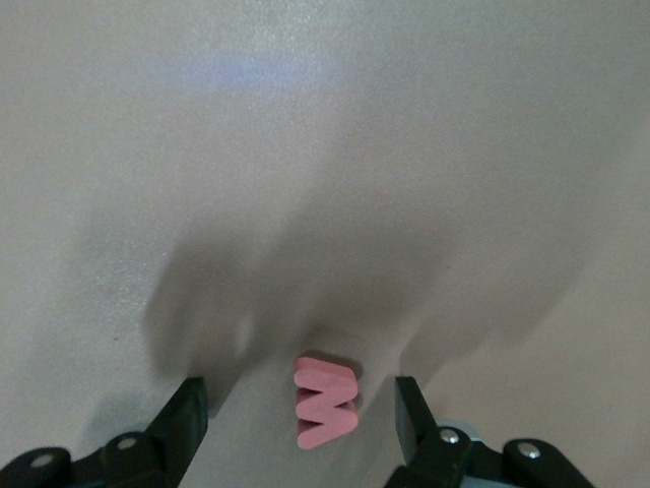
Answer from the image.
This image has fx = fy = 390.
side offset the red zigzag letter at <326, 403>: Right by 0.4 inches
